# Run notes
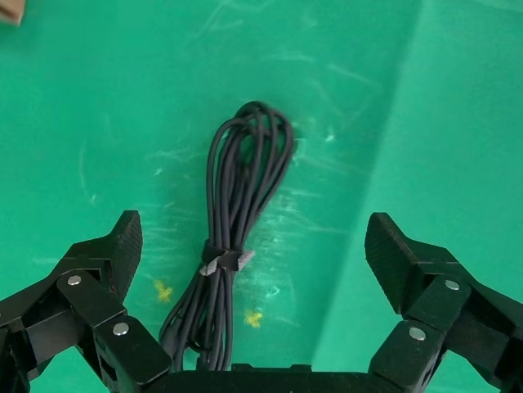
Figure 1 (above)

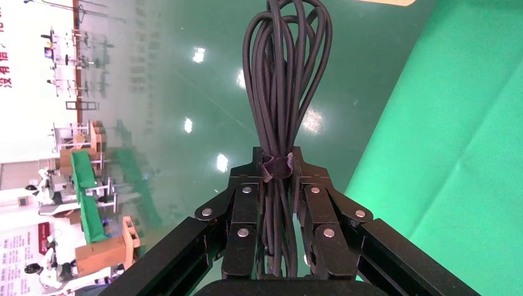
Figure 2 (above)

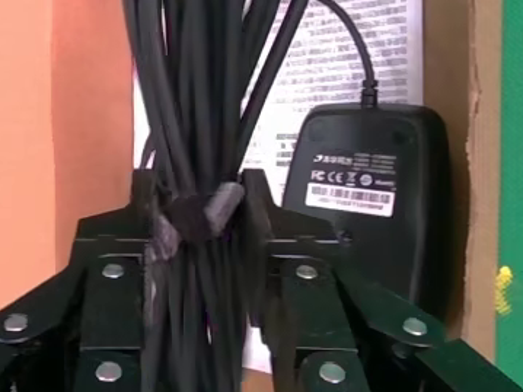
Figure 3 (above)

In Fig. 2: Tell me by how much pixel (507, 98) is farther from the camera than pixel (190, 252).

Approx. 19.5 cm

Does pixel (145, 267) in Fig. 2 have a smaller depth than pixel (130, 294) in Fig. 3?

Yes

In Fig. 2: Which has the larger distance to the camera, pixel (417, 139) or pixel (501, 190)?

Pixel (417, 139)

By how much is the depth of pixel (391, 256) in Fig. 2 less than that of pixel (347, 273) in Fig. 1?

14.5 cm

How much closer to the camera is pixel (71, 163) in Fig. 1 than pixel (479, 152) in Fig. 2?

9.2 cm

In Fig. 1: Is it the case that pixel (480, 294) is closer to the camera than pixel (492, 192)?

Yes

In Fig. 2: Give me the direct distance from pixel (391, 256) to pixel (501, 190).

Approx. 31.5 cm

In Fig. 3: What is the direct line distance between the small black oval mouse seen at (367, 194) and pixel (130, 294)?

Approx. 10.9 cm

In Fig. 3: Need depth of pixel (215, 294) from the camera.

Approx. 15.3 cm

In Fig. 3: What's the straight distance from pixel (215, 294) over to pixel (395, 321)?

Approx. 5.0 cm

